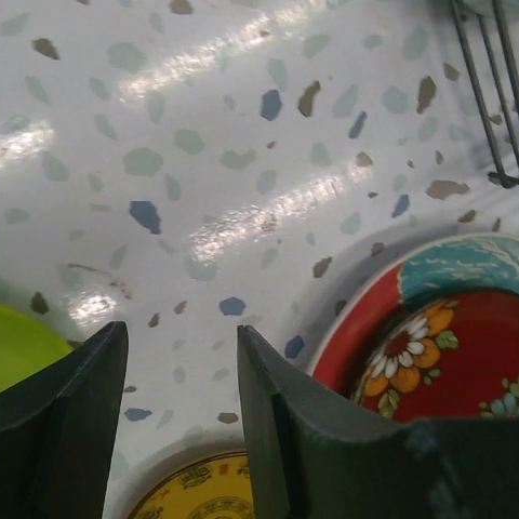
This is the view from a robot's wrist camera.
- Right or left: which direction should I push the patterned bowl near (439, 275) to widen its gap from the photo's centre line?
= right
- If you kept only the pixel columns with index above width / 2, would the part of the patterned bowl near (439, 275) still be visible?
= yes
